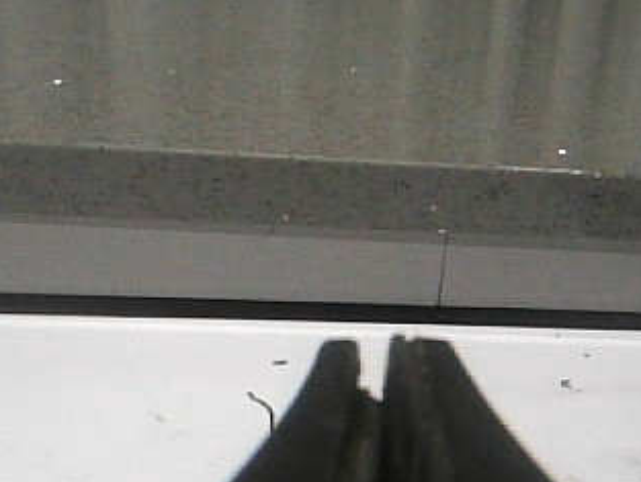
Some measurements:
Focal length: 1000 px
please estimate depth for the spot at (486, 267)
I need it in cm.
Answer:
55.9 cm.
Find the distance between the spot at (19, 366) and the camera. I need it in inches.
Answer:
19.8 in.
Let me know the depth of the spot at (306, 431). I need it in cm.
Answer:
9.6 cm.
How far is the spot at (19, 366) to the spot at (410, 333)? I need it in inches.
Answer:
7.9 in.
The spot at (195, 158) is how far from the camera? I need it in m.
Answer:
0.517 m.
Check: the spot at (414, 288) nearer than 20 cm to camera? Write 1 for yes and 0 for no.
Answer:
0
